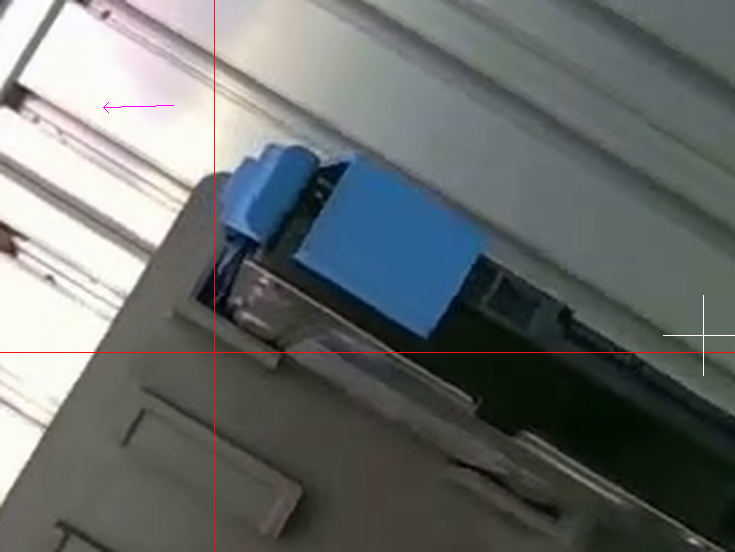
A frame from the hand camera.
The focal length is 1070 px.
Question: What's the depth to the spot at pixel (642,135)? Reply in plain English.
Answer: About 35.8 centimeters from the camera.

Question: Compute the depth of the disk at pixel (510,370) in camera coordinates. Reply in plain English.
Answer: Depth: 18.4 centimeters.

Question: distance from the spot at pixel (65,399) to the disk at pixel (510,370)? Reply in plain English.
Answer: Approximately 17.4 centimeters.

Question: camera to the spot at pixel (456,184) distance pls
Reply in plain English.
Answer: I'd estimate 34.8 centimeters.

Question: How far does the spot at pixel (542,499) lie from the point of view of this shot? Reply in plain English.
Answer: Estimated at 27.7 centimeters.

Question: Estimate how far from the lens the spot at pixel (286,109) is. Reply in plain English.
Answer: Roughly 34.3 centimeters from the viewpoint.

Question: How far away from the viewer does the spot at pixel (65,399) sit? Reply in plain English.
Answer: The camera is 31.4 centimeters from the spot at pixel (65,399).

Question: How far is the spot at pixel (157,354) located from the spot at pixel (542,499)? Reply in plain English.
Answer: About 12.0 centimeters.

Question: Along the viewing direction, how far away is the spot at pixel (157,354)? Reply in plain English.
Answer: Estimated at 31.9 centimeters.

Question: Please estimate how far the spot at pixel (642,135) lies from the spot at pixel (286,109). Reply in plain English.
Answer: Around 11.3 centimeters.

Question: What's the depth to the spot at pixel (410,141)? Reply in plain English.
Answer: Its depth is about 34.7 centimeters.

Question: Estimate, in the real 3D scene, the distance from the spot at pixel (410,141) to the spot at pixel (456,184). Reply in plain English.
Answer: ~2.0 centimeters

